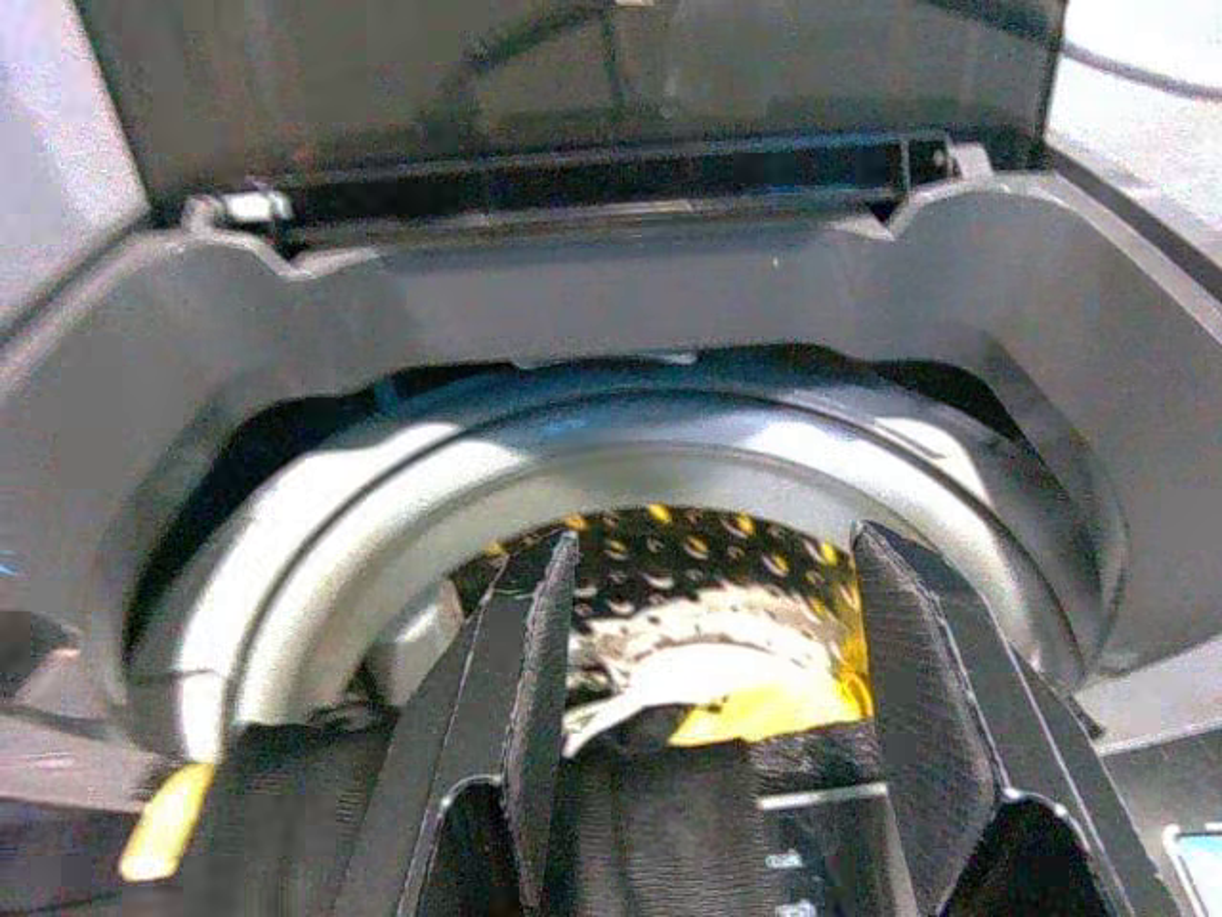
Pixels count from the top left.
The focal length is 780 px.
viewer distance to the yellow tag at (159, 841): 14.4 centimeters
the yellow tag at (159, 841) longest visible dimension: 2.3 centimeters
